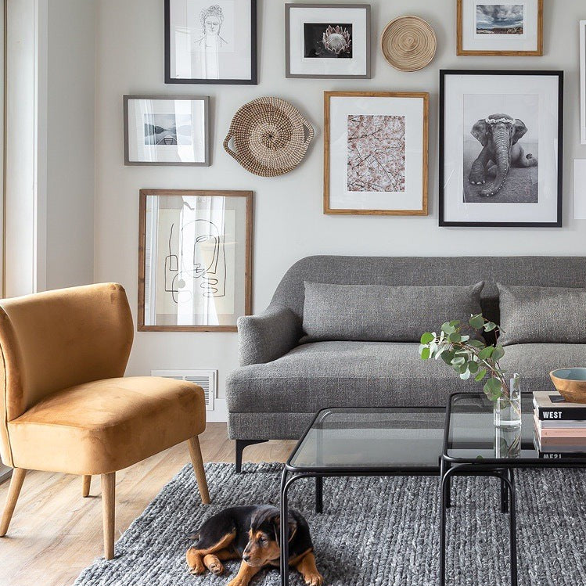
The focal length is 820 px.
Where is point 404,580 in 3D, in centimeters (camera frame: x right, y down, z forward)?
(31, 80, 225)

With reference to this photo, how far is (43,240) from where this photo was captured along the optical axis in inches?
143

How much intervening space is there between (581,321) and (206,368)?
6.14ft

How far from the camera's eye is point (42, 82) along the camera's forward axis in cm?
362

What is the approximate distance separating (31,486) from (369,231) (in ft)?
6.62

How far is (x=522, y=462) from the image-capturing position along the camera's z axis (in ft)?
6.74

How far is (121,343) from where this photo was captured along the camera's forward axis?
313 centimetres

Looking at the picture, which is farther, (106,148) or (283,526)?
(106,148)

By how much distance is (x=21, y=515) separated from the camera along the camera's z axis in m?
2.87

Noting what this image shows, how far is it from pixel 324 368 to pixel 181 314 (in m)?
1.21

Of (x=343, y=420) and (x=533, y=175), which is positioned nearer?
(x=343, y=420)

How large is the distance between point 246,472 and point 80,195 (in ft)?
5.41

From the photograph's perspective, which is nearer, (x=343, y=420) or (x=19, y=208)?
(x=343, y=420)

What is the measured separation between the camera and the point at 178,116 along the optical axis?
4.16 metres

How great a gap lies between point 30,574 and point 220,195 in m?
2.27

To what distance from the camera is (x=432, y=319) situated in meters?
3.72

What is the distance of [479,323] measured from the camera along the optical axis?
2426mm

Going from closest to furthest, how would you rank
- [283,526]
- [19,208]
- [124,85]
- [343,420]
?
1. [283,526]
2. [343,420]
3. [19,208]
4. [124,85]

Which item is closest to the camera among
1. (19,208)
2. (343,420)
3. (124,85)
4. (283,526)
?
(283,526)

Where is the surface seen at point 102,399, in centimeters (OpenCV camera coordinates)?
(-62, 35, 268)

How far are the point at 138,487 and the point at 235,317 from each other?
1.25 m

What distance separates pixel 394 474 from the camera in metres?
2.09

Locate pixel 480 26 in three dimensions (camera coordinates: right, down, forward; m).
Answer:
(0.93, -1.32, 4.04)
